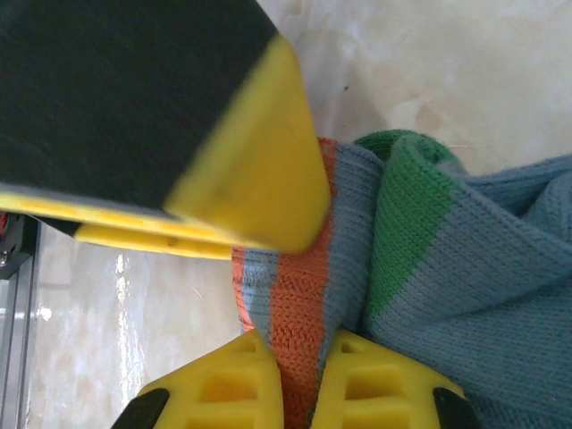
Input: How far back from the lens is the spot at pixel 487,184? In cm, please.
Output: 7.3
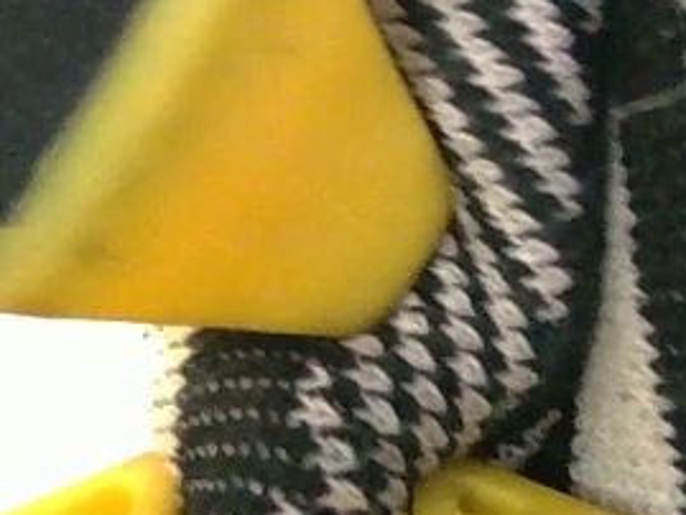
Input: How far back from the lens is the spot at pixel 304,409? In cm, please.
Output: 8.2
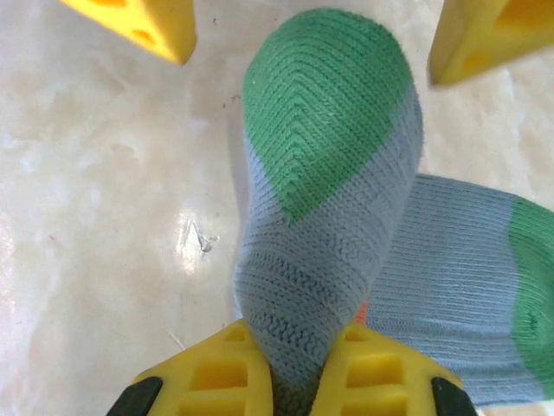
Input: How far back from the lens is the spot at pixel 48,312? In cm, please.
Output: 9.8
